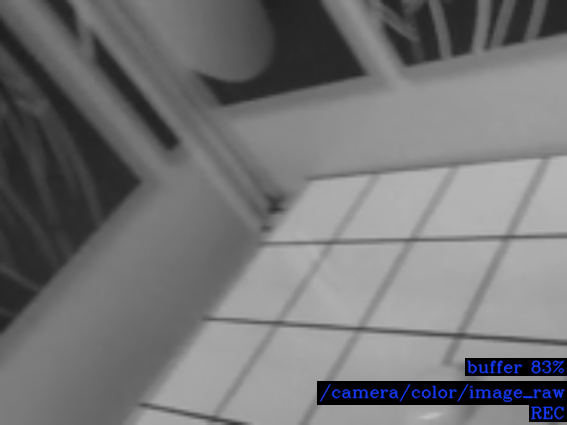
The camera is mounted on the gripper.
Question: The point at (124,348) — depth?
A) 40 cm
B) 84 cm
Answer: B

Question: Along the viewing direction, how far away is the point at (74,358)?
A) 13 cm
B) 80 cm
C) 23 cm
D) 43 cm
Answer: B

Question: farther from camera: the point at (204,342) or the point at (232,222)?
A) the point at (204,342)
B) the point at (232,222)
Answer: B

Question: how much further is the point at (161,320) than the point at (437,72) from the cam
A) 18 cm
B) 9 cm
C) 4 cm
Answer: A

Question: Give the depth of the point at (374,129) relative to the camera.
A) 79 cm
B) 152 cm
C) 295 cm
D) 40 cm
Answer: A

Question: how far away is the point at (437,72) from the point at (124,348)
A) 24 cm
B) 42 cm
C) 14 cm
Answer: B

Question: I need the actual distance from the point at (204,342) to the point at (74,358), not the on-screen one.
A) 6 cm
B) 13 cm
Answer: B

